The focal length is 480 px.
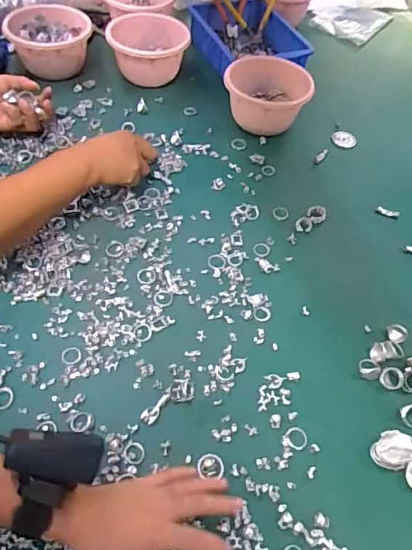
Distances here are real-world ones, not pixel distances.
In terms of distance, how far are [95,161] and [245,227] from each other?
22.9cm

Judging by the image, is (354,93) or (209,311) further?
(354,93)

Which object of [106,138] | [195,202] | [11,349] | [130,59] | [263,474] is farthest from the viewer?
[130,59]

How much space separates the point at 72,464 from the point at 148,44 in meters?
0.771

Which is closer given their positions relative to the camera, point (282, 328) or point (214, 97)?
point (282, 328)

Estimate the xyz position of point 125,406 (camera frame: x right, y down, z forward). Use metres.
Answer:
(-0.086, 0.139, 0.531)

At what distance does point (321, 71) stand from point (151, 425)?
0.778 meters

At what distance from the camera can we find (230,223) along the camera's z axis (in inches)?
27.38

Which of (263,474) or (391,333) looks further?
(391,333)

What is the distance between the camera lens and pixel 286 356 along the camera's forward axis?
0.582 metres

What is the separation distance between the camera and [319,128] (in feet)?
2.736

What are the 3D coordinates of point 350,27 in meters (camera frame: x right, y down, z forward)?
(0.334, -0.570, 1.058)

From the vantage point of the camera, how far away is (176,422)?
52.5 cm

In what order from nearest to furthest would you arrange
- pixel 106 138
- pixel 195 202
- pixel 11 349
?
pixel 11 349, pixel 106 138, pixel 195 202

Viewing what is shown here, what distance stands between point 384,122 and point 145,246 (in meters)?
0.532

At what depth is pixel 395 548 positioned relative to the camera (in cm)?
47.1

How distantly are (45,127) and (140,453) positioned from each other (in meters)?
0.526

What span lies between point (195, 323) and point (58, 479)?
0.846 ft

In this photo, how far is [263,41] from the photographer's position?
96.6 cm

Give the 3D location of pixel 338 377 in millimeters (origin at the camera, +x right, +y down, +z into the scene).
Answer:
(155, 119, 570)

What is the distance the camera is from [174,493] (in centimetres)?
44.1

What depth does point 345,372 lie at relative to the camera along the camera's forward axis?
573 mm

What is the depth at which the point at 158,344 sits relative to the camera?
57.8 centimetres
